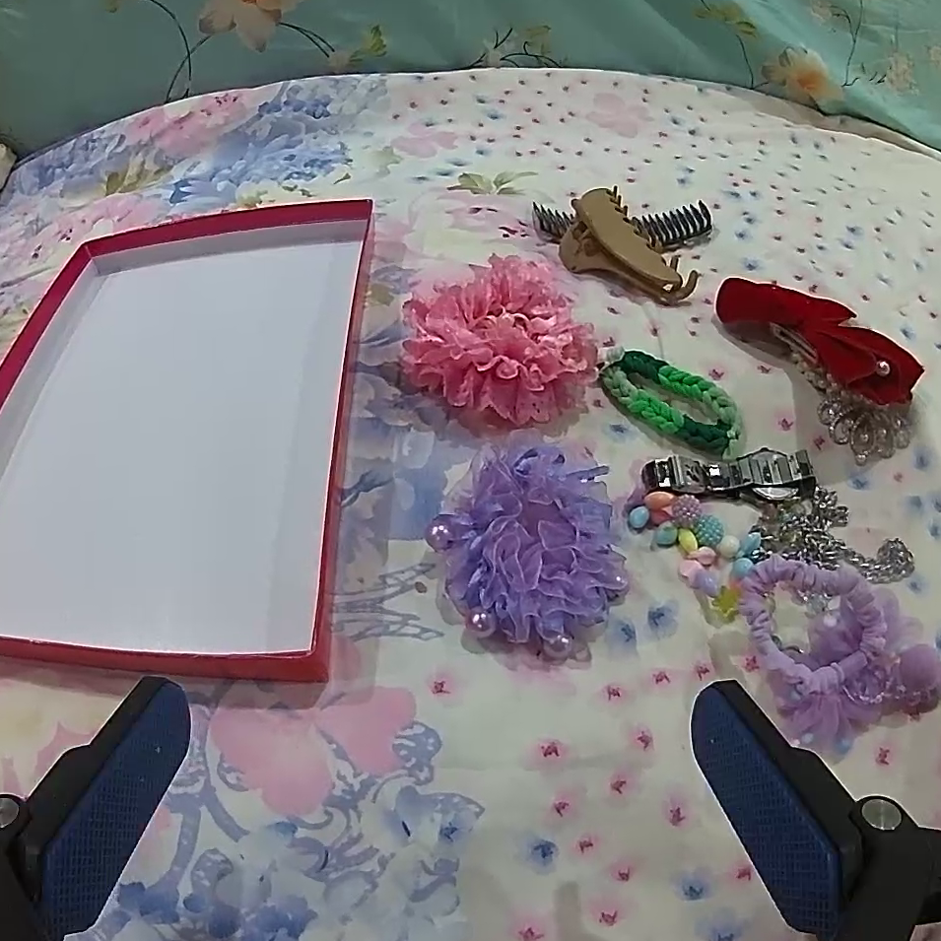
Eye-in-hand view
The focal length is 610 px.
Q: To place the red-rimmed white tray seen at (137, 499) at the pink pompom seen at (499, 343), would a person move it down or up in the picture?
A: up
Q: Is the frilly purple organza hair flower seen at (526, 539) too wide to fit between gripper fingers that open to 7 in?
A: Nope.
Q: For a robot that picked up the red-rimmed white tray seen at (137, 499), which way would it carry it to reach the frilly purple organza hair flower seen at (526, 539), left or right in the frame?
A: right
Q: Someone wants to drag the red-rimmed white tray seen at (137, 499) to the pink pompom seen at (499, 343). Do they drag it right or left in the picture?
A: right
